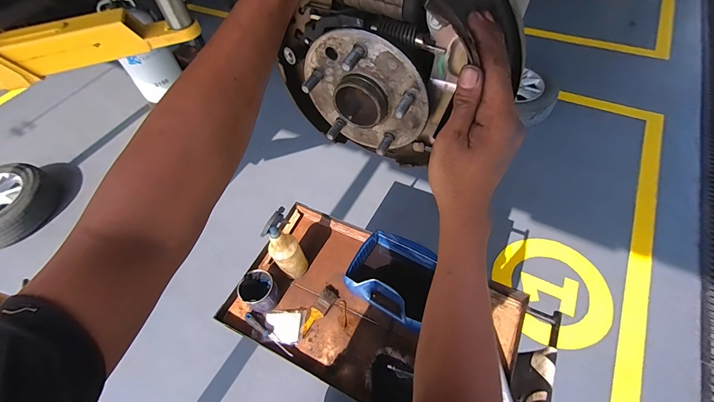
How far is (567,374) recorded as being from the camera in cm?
163.7

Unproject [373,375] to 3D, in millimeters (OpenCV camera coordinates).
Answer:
(45, 465, 865)

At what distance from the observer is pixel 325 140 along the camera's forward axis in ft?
7.73

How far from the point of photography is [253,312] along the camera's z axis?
975mm

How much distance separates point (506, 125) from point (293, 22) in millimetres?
265

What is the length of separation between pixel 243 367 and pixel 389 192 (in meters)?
1.30

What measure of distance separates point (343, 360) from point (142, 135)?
82.3 cm

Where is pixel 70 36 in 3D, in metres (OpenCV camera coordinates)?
(-0.635, -0.364, 0.719)

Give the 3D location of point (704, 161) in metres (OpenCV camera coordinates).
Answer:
(2.177, -0.246, 2.031)

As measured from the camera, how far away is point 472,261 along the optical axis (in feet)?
1.02

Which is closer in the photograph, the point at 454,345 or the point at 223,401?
the point at 454,345

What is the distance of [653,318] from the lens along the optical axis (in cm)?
187.7

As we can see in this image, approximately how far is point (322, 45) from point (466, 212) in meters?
0.22

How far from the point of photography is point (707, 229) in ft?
6.04

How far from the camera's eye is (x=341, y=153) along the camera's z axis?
2317mm

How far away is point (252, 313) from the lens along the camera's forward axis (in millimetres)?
974

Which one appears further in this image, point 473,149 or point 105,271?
point 473,149

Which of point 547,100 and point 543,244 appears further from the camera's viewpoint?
point 547,100

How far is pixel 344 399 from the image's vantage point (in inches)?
61.20

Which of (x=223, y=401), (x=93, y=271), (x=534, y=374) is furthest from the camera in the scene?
(x=223, y=401)

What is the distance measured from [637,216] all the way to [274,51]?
2.43 m

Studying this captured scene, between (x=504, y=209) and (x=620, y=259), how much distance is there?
657 millimetres

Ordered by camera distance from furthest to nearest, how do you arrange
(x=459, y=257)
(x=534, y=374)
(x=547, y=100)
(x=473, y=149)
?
1. (x=547, y=100)
2. (x=534, y=374)
3. (x=459, y=257)
4. (x=473, y=149)
